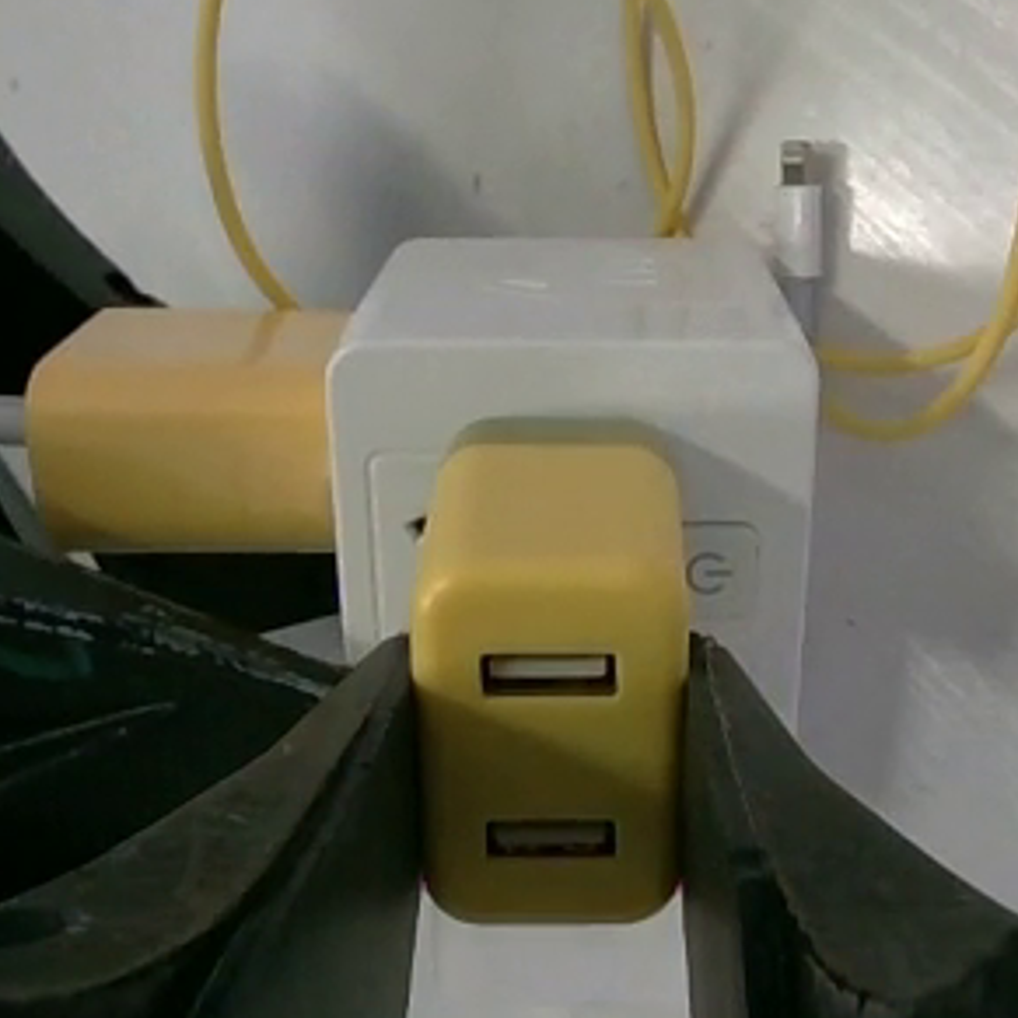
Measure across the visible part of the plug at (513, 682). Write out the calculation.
True size ≈ 2.6 cm
Opposite edges: (414, 682), (683, 682)
Apparent size = 683 - 414 = 269 px
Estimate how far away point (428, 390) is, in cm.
16.0
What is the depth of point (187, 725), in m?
0.171
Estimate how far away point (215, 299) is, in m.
0.310
